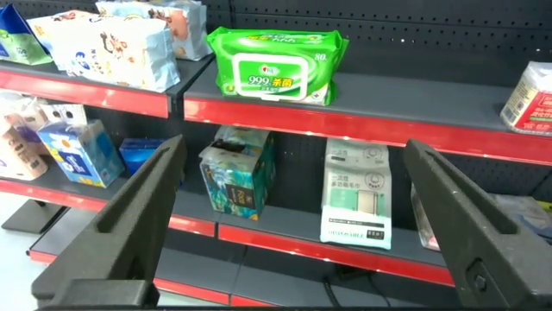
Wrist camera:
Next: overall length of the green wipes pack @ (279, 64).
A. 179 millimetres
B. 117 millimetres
A. 179 millimetres
